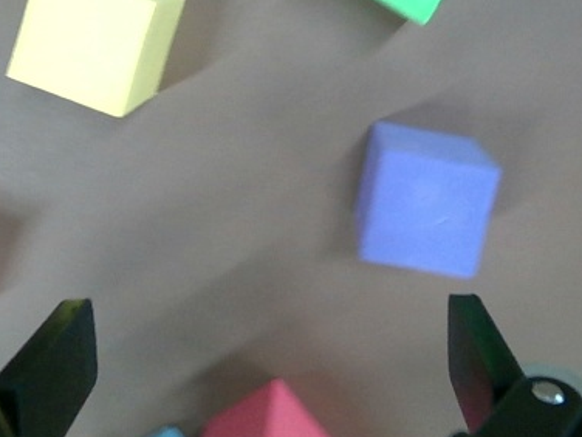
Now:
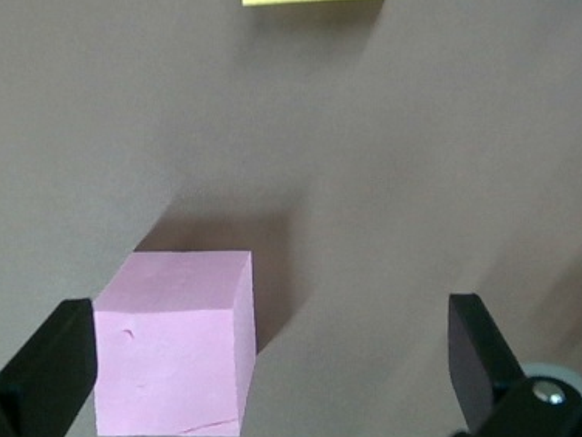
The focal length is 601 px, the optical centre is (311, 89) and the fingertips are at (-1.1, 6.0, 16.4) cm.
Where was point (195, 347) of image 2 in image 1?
out of view
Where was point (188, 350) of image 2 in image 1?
out of view
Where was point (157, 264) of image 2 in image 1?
out of view
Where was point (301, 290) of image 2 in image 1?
[11, 278]
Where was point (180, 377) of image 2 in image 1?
out of view
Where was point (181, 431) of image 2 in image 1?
out of view
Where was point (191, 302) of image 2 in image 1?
out of view
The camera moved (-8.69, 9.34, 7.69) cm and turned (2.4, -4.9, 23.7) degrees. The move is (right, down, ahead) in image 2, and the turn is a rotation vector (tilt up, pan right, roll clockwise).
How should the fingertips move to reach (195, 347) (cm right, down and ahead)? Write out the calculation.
Match in image 1: out of view, so can't triangulate
Estimated depth ~ 25.2 cm
Right of the camera = (x - centre x) * depth / focal length = (195 - 311) * 25.2 / 601 = -4.9 cm
Down from the camera = (y - centre y) * depth / focal length = (347 - 89) * 25.2 / 601 = 10.8 cm
From the fingertips = (right, down, depth) - fingertips = (-4.9, 10.8, 25.2) - (-1.1, 6.0, 16.4) = (-3.8, 4.8, 8.8) cm
If I closed now, would that point be between the fingertips? no
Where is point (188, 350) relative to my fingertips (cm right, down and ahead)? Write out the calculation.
Match in image 1: out of view, so can't triangulate
Estimated depth ~ 25.2 cm
Right of the camera = (x - centre x) * depth / focal length = (188 - 311) * 25.2 / 601 = -5.2 cm
Down from the camera = (y - centre y) * depth / focal length = (350 - 89) * 25.2 / 601 = 10.9 cm
From the fingertips = (right, down, depth) - fingertips = (-5.2, 10.9, 25.2) - (-1.1, 6.0, 16.4) = (-4.1, 4.9, 8.8) cm
If I closed now, would that point be between the fingertips? no
